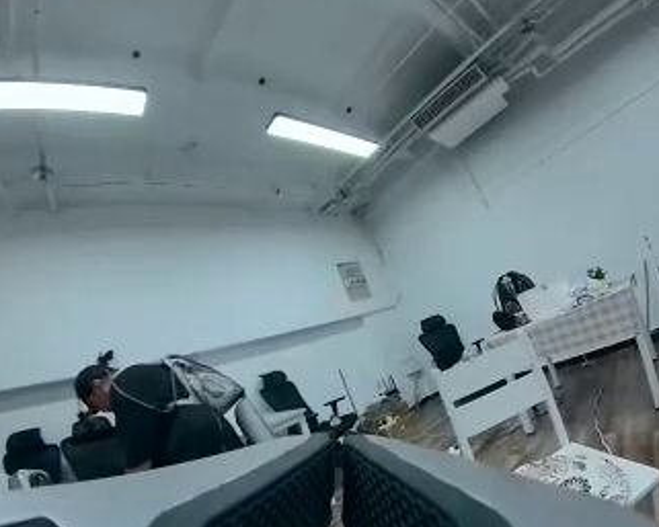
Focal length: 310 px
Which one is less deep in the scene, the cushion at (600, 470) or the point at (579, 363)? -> The cushion at (600, 470).
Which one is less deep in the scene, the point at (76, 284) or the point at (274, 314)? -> The point at (76, 284).
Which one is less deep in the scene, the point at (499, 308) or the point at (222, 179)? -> The point at (499, 308).
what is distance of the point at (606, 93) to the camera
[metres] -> 2.27 meters.
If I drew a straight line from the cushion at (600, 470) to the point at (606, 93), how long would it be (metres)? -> 3.55 meters.
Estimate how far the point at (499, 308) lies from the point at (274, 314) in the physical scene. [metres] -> 2.22 meters.
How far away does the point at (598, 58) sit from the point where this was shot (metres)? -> 2.25 meters.
